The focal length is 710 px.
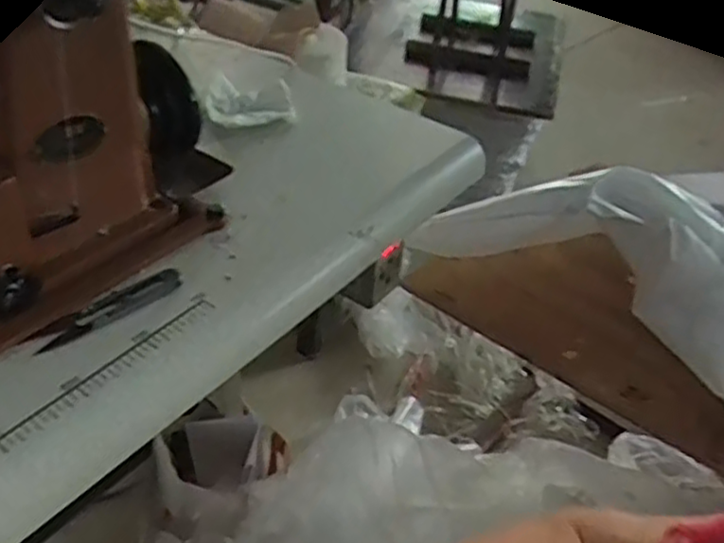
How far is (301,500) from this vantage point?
0.820 m

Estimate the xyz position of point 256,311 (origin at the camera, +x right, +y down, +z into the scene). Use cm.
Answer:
(-7.4, 2.8, 50.1)

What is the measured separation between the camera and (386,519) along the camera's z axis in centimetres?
81.1

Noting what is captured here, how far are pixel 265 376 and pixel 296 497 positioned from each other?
667 mm

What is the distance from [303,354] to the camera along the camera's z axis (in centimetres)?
145.5

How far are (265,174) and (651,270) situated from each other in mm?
485

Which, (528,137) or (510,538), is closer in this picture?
(510,538)

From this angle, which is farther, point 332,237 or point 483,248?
point 483,248

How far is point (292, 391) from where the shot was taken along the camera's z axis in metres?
1.494

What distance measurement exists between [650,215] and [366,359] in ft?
2.656

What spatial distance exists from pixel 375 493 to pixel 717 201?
1.984 feet

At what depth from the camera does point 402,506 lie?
2.684ft

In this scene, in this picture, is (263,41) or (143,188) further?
(263,41)

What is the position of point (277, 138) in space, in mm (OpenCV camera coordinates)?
(-79, -125, 670)

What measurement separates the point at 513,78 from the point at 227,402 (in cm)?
141.3

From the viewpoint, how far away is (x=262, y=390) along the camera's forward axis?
4.906ft

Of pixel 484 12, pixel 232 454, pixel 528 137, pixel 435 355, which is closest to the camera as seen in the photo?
pixel 232 454

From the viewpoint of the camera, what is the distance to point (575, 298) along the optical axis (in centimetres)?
84.9

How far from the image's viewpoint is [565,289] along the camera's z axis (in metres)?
0.859

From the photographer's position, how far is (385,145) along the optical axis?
2.553 ft

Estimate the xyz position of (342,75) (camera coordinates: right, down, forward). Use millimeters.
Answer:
(-38, -374, 1359)

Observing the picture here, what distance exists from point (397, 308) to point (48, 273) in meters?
1.029

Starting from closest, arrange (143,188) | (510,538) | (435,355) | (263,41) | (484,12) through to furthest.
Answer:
(510,538) < (143,188) < (263,41) < (435,355) < (484,12)
